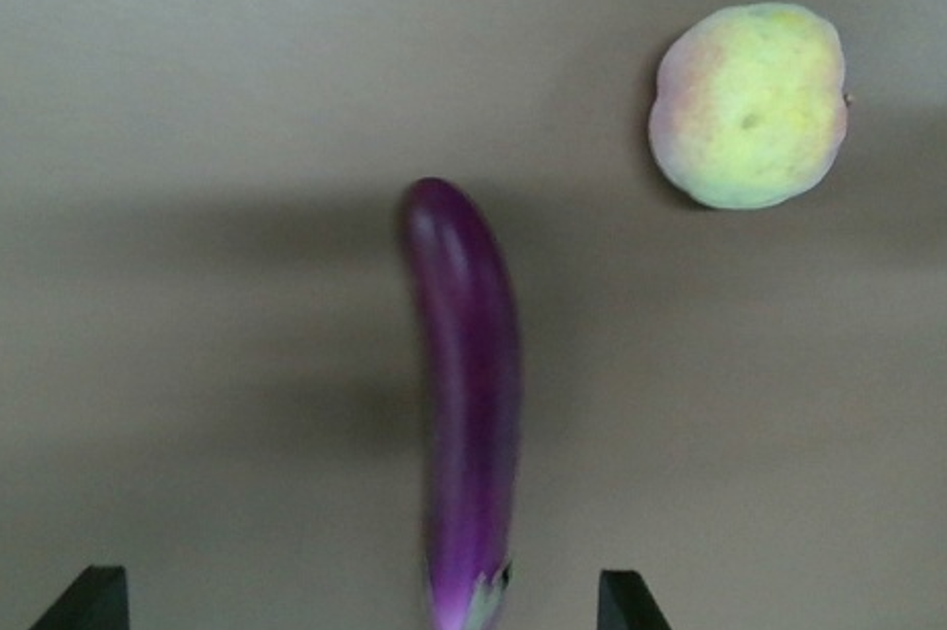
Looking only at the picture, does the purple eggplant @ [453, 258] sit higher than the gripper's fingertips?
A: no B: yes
B: yes
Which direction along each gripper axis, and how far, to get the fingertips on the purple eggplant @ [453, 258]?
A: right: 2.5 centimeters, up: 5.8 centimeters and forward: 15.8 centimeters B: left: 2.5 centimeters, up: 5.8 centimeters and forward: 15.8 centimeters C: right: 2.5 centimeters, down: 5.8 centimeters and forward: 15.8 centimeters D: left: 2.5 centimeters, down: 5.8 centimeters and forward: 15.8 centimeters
A: right: 2.5 centimeters, up: 5.8 centimeters and forward: 15.8 centimeters
